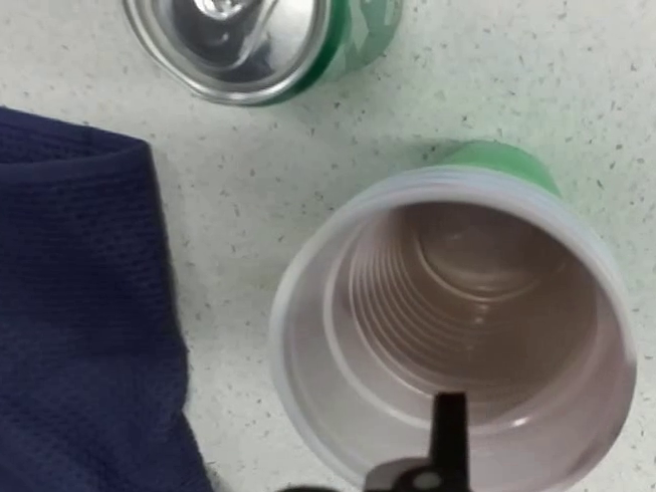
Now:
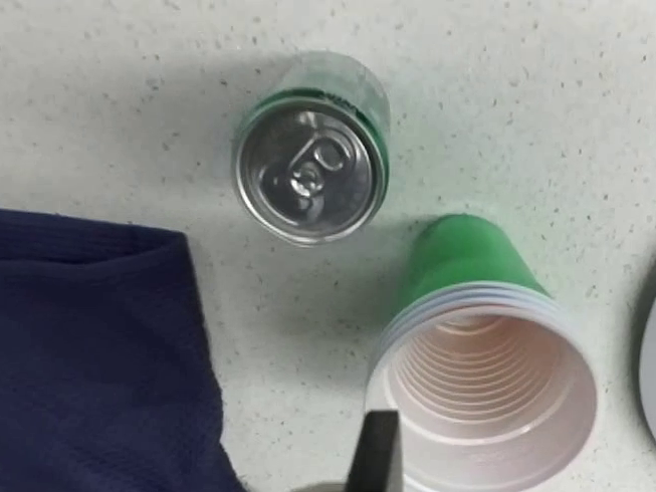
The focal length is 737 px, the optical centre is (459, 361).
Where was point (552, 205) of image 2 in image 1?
[613, 138]
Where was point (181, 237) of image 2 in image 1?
[143, 146]
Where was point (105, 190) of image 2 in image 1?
[59, 78]
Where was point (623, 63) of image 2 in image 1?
out of view
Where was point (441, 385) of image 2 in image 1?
[430, 354]
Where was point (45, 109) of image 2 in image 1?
out of view
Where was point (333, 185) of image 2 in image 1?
[256, 11]
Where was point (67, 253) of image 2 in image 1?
[10, 154]
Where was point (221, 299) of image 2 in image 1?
[190, 233]
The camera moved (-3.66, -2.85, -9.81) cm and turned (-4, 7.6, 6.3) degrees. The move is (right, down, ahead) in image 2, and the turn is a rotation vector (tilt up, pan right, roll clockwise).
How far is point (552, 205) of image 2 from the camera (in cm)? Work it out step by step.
Same point in image 1: (613, 138)
Lens distortion: small
With the camera's turn undone = (613, 138) rotated by (4, -7.6, -6.3) degrees = (488, 74)
Shift in y = 74 - 205 = -131 px
Pixels from centre = 74 - 361 = -287 px
Depth = (focal length · move down - pixels from centre · move ahead) / shift = (737 · (-2.85) - (-287) · (-9.81)) / (-131) = (-2100.45 - 2815.47) / (-131) = -4915.92 / (-131) = 37.5 cm
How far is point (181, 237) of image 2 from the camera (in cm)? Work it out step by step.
Same point in image 1: (143, 146)
Lens distortion: small
With the camera's turn undone = (143, 146) rotated by (4, -7.6, -6.3) degrees = (-17, 116)
Shift in x = -17 - 181 = -198 px
Pixels from centre = -17 - 459 = -476 px
Depth = (focal length · move right - pixels from centre · move ahead) / shift = (737 · (-3.66) - (-476) · (-9.81)) / (-198) = (-2697.42 - 4669.56) / (-198) = -7366.98 / (-198) = 37.2 cm
